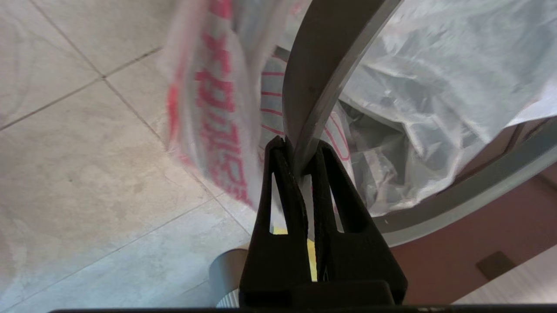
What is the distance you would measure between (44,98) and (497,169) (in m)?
0.467

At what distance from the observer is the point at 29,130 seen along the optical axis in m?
0.356

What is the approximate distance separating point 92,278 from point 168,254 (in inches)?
6.10

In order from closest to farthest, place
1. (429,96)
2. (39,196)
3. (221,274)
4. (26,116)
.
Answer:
(429,96)
(26,116)
(39,196)
(221,274)

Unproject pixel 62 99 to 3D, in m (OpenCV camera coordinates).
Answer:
(-0.268, -0.070, 0.349)

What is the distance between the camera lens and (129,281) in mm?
645

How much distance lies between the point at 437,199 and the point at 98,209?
1.654 feet

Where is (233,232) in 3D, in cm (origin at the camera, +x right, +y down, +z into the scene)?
(-10.6, 18.3, 67.4)

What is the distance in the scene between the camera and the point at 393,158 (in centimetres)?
21.6

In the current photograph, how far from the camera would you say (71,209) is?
0.456 m

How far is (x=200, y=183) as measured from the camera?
0.538 m

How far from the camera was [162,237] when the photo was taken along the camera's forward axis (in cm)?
58.5

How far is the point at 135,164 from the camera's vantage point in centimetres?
44.9

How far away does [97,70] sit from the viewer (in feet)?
1.126

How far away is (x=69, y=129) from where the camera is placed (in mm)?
374

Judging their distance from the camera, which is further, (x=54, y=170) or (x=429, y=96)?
(x=54, y=170)

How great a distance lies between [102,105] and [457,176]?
408 mm

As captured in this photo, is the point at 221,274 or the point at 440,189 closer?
the point at 440,189

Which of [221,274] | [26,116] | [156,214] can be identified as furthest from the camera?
[221,274]

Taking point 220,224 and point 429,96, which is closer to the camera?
point 429,96

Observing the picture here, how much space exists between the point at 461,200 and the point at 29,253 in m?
0.639

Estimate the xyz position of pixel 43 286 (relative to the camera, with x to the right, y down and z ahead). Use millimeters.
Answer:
(-459, 256, 550)

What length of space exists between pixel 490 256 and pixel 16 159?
110.0 centimetres
